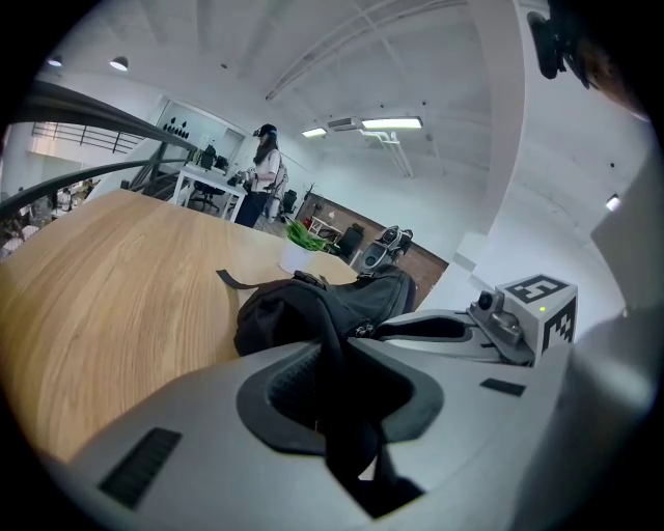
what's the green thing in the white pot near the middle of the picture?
a small potted plant
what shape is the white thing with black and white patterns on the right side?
it's shaped roughly like a cube, with flat faces.
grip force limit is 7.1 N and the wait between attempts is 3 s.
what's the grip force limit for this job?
7.1 N
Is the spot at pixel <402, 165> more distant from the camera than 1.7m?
yes
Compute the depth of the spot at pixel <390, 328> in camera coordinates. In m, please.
I'd say 0.14m.
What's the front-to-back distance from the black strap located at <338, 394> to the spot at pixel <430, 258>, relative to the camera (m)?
The spot at pixel <430, 258> sits 2.63m further back.
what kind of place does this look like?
it looks like a bright indoor office or workspace with white walls.
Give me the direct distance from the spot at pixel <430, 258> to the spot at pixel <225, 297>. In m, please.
3.22m or so.
